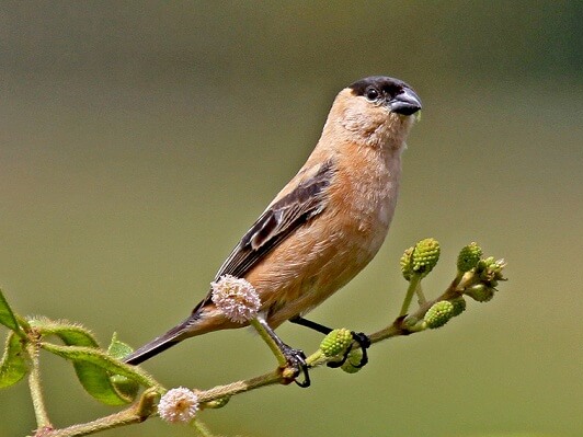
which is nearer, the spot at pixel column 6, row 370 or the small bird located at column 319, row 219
The spot at pixel column 6, row 370
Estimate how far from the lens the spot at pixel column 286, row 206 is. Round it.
39 centimetres
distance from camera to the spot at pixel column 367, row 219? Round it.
36 centimetres
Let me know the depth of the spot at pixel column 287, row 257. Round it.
37 centimetres
